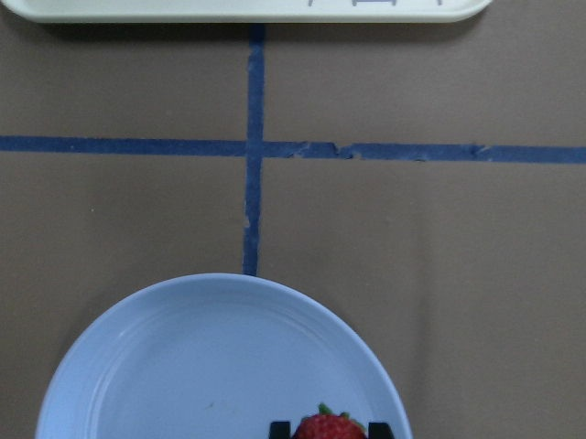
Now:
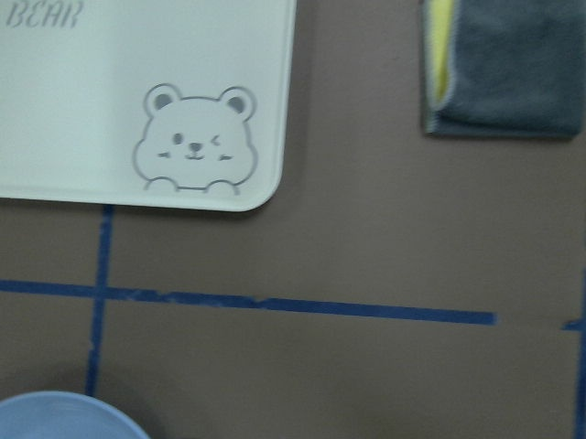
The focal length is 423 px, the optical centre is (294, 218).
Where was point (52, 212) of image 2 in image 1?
[185, 46]
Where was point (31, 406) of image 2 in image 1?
[176, 296]
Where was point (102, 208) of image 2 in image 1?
[249, 33]
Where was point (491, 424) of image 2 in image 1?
out of view
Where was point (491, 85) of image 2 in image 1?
out of view
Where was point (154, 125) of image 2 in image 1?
out of view
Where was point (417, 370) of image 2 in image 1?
out of view
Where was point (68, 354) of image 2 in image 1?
[214, 234]
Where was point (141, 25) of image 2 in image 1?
out of view
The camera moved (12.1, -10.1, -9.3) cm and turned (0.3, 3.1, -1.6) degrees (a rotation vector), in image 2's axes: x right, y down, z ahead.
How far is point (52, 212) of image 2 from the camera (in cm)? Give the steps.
In image 1: (185, 46)
Lens distortion: small
Without the rotation = (185, 46) rotated by (-0.3, -3.1, 1.6) degrees = (165, 43)
Disparity in y = 43 - 212 = -169 px
Pixels from centre = 43 - 218 = -175 px
Depth = (focal length · move down - pixels from centre · move ahead) / disparity = (423 · (-10.1) - (-175) · (-9.3)) / (-169) = (-4272.3 - 1627.5) / (-169) = -5899.8 / (-169) = 34.9 cm
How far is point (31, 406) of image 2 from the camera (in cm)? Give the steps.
In image 1: (176, 296)
Lens distortion: small
Without the rotation = (176, 296) rotated by (-0.3, -3.1, 1.6) degrees = (149, 296)
Disparity in x = 149 - 31 = 118 px
Pixels from centre = 149 - 294 = -145 px
Depth = (focal length · move right - pixels from centre · move ahead) / disparity = (423 · 12.1 - (-145) · (-9.3)) / 118 = (5118.3 - 1348.5) / 118 = 3769.8 / 118 = 31.9 cm
